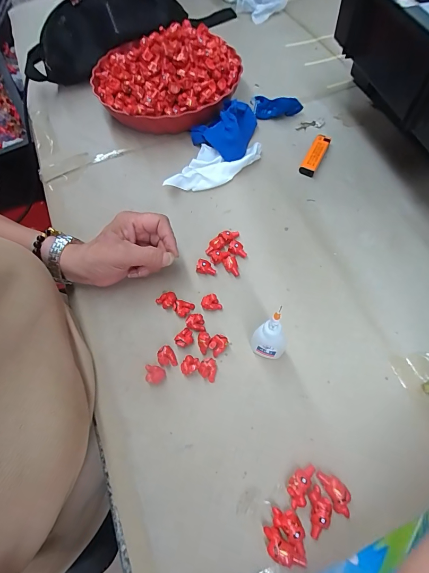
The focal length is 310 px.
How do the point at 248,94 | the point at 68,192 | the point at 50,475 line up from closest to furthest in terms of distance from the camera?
the point at 50,475
the point at 68,192
the point at 248,94

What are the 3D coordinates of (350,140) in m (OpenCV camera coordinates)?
(0.218, -0.234, 0.498)

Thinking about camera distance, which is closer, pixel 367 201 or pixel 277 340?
pixel 277 340

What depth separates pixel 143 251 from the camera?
33.7 cm

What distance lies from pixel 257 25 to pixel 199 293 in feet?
2.123

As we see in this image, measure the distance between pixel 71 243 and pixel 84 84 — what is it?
0.379m

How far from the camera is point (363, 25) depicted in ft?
1.166

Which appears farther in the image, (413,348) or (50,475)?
(413,348)

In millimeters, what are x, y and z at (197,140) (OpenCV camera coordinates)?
(-27, -225, 478)

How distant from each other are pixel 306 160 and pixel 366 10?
168 mm

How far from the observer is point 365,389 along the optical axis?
325 mm

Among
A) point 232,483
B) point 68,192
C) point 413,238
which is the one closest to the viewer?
point 232,483

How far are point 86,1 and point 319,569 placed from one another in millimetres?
816

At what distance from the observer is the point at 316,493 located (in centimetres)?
27.7

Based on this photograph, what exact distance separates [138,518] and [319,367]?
9.04 inches

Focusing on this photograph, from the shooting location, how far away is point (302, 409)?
0.317 meters

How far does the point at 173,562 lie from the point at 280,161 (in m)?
0.496

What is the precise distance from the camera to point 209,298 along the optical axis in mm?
362

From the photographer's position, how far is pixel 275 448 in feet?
0.993

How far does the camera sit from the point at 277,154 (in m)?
0.477

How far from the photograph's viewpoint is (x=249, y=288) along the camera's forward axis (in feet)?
1.252

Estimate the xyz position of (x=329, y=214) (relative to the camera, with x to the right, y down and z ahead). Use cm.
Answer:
(15.9, -10.0, 42.9)

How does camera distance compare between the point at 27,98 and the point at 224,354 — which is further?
the point at 27,98
